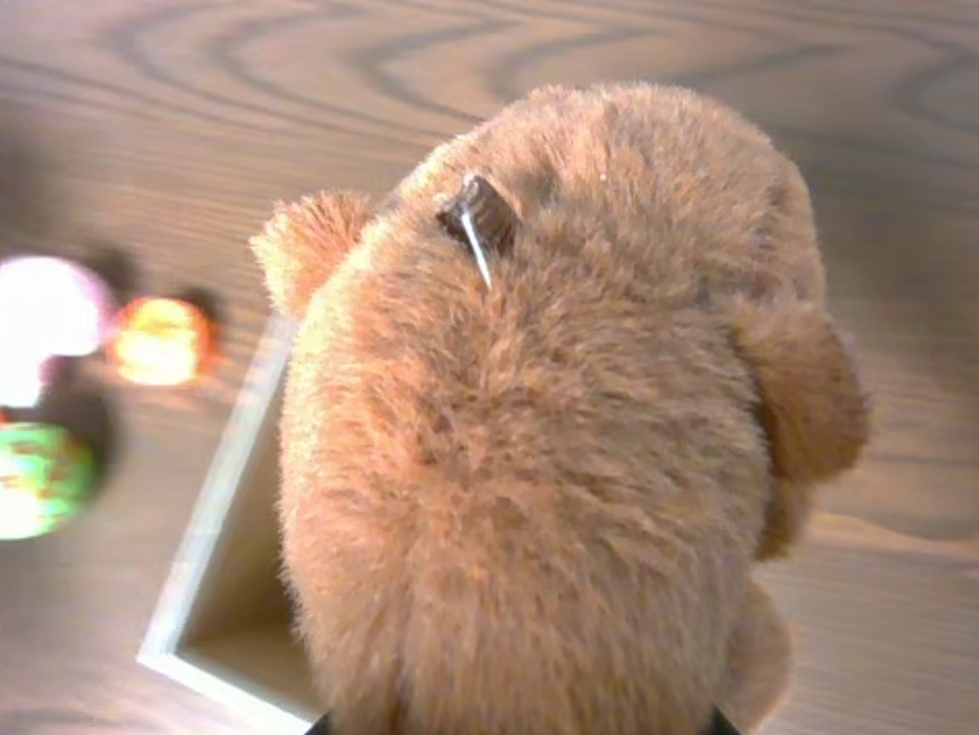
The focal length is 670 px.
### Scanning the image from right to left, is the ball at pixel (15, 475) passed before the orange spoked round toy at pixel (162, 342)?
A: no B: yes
A: no

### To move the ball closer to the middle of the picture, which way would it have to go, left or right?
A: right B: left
A: right

